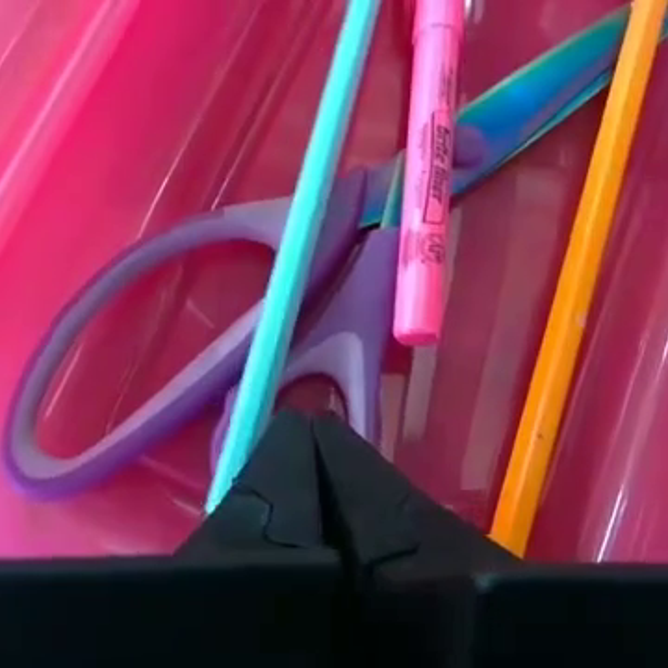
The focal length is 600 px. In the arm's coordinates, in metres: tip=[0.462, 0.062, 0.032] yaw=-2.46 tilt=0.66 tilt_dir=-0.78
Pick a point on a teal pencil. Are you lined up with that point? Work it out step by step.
Teal pencil: pixel (297, 244)
Spot straight below the gripper: (319, 456)
Offset right in the picture ~ -0.003 m
Offset up in the picture ~ 0.036 m
Picture right, in the arm's axes = (cos(yaw), sin(yaw)) = (cos(-2.46), sin(-2.46)) = (-0.777, -0.630)
Picture up, in the arm's axes = (-sin(yaw), cos(yaw)) = (0.630, -0.777)
Move = offset right * picture right + offset up * picture up = -0.003 * (-0.777, -0.630) + 0.036 * (0.630, -0.777) = (0.025, -0.026) m
Goal = tip + move = (0.462, 0.062) + (0.025, -0.026) = (0.487, 0.036) m
Length of the move = sqrt(0.025**2 + (-0.026)**2) = 0.036 m
Lined up (within 0.02 m)? 0.036 >= 0.02, so no
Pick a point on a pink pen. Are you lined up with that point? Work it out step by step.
Pink pen: pixel (425, 169)
Spot straight below the gripper: (319, 456)
Offset right in the picture ~ 0.022 m
Offset up in the picture ~ 0.053 m
Picture right, in the arm's axes = (cos(yaw), sin(yaw)) = (cos(-2.46), sin(-2.46)) = (-0.777, -0.630)
Picture up, in the arm's axes = (-sin(yaw), cos(yaw)) = (0.630, -0.777)
Move = offset right * picture right + offset up * picture up = 0.022 * (-0.777, -0.630) + 0.053 * (0.630, -0.777) = (0.016, -0.055) m
Goal = tip + move = (0.462, 0.062) + (0.016, -0.055) = (0.478, 0.007) m
Length of the move = sqrt(0.016**2 + (-0.055)**2) = 0.057 m
Lined up (within 0.02 m)? 0.057 >= 0.02, so no
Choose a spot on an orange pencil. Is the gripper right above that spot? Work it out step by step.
Orange pencil: pixel (585, 262)
Spot straight below the gripper: (319, 456)
Offset right in the picture ~ 0.053 m
Offset up in the picture ~ 0.035 m
Picture right, in the arm's axes = (cos(yaw), sin(yaw)) = (cos(-2.46), sin(-2.46)) = (-0.777, -0.630)
Picture up, in the arm's axes = (-sin(yaw), cos(yaw)) = (0.630, -0.777)
Move = offset right * picture right + offset up * picture up = 0.053 * (-0.777, -0.630) + 0.035 * (0.630, -0.777) = (-0.019, -0.061) m
Goal = tip + move = (0.462, 0.062) + (-0.019, -0.061) = (0.443, 0.001) m
Length of the move = sqrt((-0.019)**2 + (-0.061)**2) = 0.064 m
Lined up (within 0.02 m)? 0.064 >= 0.02, so no
